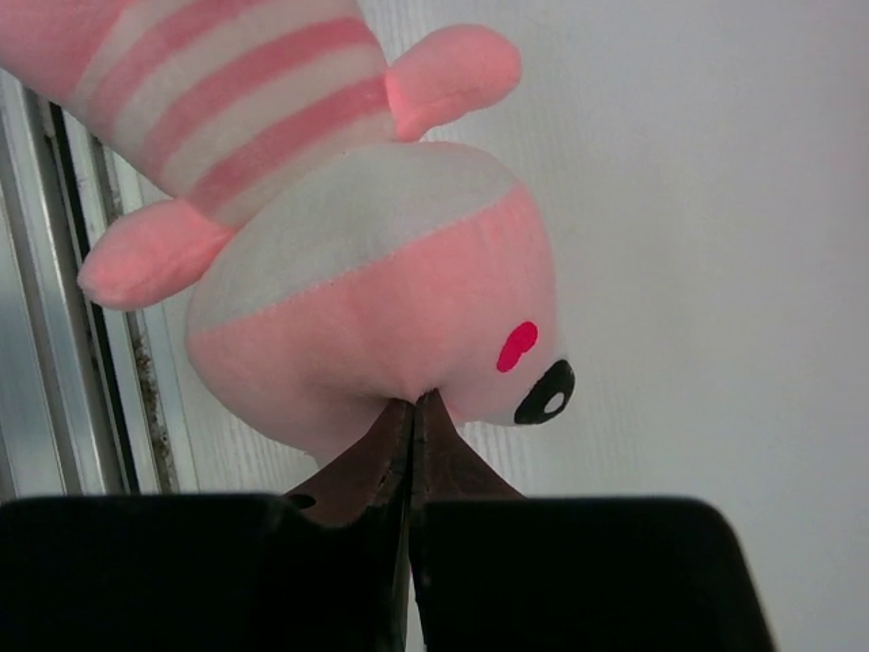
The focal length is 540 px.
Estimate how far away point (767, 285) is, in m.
0.286
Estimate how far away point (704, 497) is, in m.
0.284
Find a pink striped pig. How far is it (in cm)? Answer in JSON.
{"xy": [370, 265], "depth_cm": 13.1}
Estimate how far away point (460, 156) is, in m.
0.155
